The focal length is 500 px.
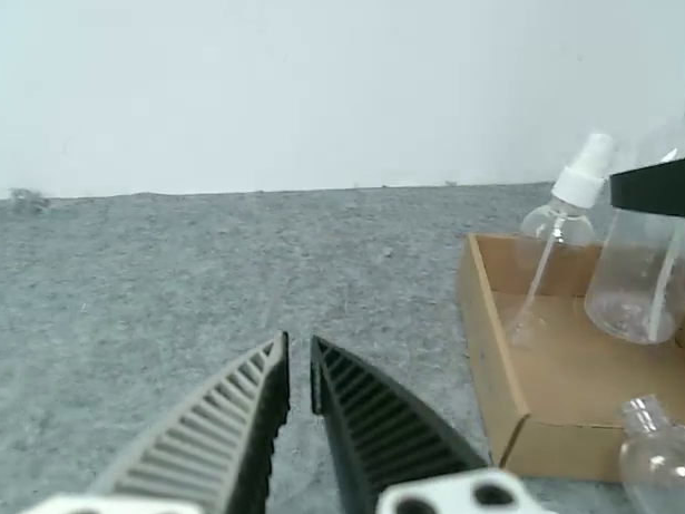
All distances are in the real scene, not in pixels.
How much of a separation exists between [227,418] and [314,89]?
1.211ft

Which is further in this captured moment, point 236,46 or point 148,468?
point 236,46

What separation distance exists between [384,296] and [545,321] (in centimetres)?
10.4

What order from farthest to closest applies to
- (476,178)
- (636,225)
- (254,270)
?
(476,178) → (254,270) → (636,225)

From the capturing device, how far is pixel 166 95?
1.349 ft

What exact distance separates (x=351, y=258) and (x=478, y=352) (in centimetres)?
11.8

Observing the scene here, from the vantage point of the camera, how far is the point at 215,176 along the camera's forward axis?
1.480 ft

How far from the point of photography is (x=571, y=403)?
0.922ft

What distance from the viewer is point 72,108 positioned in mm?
409

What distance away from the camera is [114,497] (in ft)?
0.241

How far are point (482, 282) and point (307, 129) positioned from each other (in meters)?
0.222

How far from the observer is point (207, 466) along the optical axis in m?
0.083

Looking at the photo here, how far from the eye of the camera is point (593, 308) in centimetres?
25.5

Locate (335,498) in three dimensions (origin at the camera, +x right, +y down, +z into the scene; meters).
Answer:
(-0.003, 0.112, 0.233)

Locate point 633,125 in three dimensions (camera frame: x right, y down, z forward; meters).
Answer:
(0.274, -0.124, 0.476)

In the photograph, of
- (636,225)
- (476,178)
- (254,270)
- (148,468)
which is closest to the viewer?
(148,468)

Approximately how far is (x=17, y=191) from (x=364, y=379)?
0.441 m

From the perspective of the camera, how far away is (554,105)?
0.455 metres

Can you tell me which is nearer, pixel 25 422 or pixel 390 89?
pixel 25 422

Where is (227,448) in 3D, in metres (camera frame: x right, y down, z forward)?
(-0.020, 0.033, 0.088)

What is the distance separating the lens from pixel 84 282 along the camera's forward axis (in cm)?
33.5

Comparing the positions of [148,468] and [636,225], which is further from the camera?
[636,225]

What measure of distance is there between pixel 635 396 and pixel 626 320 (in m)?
0.072
